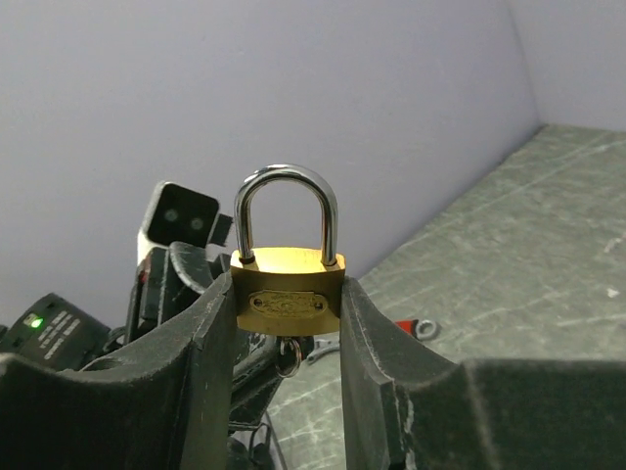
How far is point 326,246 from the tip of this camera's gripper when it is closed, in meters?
0.025

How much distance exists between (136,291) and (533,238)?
55.3 centimetres

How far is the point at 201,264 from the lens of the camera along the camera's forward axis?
0.794 feet

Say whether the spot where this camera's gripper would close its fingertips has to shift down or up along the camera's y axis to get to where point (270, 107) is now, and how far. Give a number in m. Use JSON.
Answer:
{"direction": "up", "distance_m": 0.208}

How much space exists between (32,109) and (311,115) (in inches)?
14.83

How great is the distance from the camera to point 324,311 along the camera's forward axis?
5.41 inches

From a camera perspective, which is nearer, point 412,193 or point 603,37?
point 603,37

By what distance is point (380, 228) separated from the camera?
2.508ft

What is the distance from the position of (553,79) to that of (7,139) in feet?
2.752

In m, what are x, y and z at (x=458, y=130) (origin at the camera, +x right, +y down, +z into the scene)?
(0.259, -0.186, 0.757)

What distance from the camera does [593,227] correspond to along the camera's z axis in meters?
0.562

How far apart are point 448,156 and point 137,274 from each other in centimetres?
64.7

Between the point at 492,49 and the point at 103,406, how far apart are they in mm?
833

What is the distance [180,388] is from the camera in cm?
7.2

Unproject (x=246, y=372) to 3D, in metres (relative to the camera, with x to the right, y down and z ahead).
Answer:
(-0.026, 0.055, 0.170)

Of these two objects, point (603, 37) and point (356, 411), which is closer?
point (356, 411)

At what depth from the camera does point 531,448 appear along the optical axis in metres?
0.029

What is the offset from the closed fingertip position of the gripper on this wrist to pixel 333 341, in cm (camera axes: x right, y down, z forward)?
(3.9, 14.7, 51.3)

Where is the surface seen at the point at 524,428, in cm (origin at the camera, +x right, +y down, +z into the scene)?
(1.5, 1.4, 3.0)

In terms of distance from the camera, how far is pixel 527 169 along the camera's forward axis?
2.374ft

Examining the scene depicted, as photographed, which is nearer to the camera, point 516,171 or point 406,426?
point 406,426

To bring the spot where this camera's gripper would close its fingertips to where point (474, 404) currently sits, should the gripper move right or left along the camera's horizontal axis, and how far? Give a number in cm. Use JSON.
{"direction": "right", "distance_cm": 2.1}

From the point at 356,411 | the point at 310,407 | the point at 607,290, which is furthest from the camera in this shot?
the point at 310,407

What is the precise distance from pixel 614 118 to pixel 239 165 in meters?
0.596

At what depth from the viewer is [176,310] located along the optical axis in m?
0.224

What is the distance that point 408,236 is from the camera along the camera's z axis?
0.788m

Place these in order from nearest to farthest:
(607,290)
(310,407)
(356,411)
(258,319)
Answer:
(356,411) < (258,319) < (607,290) < (310,407)
